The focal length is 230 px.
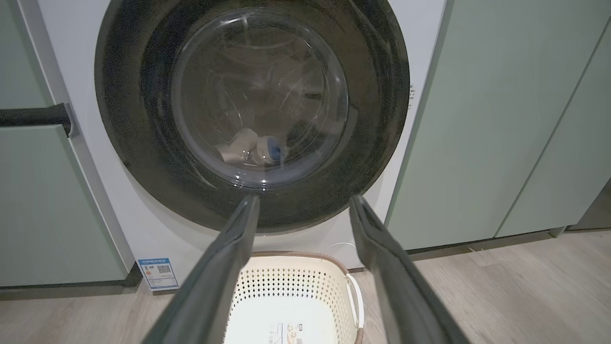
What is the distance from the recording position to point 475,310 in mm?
616

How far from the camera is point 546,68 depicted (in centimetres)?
46.8

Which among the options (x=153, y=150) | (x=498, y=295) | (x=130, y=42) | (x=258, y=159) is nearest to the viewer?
(x=130, y=42)

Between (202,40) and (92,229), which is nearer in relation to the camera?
(202,40)

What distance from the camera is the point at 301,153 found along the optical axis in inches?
18.63

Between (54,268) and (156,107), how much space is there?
1.604 feet

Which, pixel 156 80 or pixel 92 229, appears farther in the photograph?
pixel 92 229

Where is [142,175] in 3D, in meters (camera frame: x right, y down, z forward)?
(-0.271, 0.014, 0.391)

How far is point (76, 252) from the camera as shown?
1.614 ft

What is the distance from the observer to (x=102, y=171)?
0.412 metres

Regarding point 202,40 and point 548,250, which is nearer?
point 202,40

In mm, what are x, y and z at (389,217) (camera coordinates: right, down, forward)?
(222, 129, 597)

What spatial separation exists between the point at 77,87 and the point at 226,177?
0.873 ft

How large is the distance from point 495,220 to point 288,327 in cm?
69.1

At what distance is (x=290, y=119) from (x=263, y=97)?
6.5 centimetres

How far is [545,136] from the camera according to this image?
0.570 metres

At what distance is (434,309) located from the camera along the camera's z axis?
53 millimetres

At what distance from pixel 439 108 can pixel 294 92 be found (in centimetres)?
29.3

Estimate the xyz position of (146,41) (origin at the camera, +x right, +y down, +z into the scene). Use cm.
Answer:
(-21.3, -17.1, 30.9)

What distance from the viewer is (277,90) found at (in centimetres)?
42.0

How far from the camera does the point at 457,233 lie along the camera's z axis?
0.695 metres

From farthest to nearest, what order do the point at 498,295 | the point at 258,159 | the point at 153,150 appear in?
the point at 498,295
the point at 258,159
the point at 153,150

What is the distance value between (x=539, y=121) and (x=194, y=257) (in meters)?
0.896
